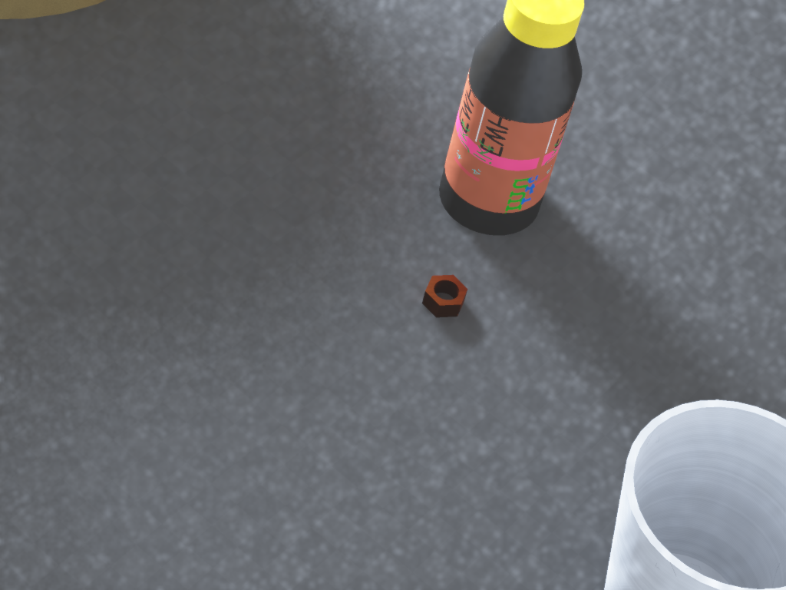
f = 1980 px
Question: Find the difference in distance from the camera, the surface at (37, 142) versus the surface at (681, 579). Measure in millimeters. Return JSON.
Answer: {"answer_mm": 185}

Question: Give me the depth of the nut at pixel (445, 287). Measure in millimeters. Return JSON.
Answer: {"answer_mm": 838}

Question: Estimate the distance between the camera and the surface at (729, 562). Measure in millimeters. Return JSON.
Answer: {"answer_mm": 761}

Question: How far do you reckon the nut at pixel (445, 287) is from the bottle at pixel (513, 117) in millimeters? Return JSON.
Answer: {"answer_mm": 79}

Question: I want to know how far the bottle at pixel (513, 117) is from the camera. Measure in millimeters. Return JSON.
Answer: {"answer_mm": 810}

Question: Estimate the camera's range to the surface at (123, 164). Measure in millimeters. Return JSON.
Answer: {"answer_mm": 858}

Question: distance the surface at (582, 303) and the surface at (729, 562)
Measure in millimeters. Return JSON.
Answer: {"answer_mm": 141}

Question: From the camera, how far is the surface at (176, 305) in millimeters? Return JSON.
Answer: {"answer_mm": 814}

